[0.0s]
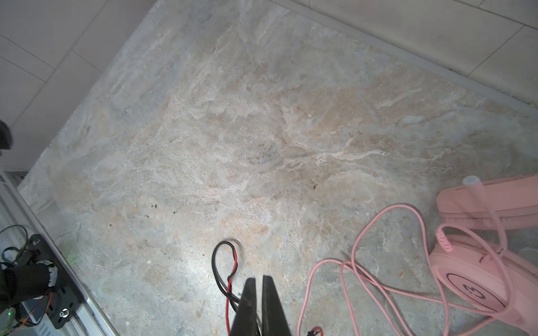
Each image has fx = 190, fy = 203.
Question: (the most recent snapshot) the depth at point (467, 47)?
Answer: 0.308 m

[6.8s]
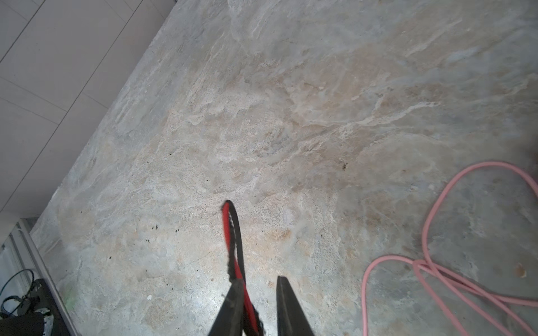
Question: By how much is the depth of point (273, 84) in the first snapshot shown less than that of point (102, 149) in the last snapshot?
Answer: 0.074 m

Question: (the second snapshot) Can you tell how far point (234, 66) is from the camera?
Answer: 0.381 m

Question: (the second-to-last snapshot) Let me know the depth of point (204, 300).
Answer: 0.340 m

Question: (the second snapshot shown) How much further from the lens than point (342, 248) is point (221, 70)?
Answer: 0.164 m

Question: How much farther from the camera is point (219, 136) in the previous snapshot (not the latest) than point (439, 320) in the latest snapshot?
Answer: 0.209 m

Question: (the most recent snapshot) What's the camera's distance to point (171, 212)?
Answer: 0.333 m

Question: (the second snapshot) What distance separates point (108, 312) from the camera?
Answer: 0.320 m

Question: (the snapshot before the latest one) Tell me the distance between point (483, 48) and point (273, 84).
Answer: 0.334 m

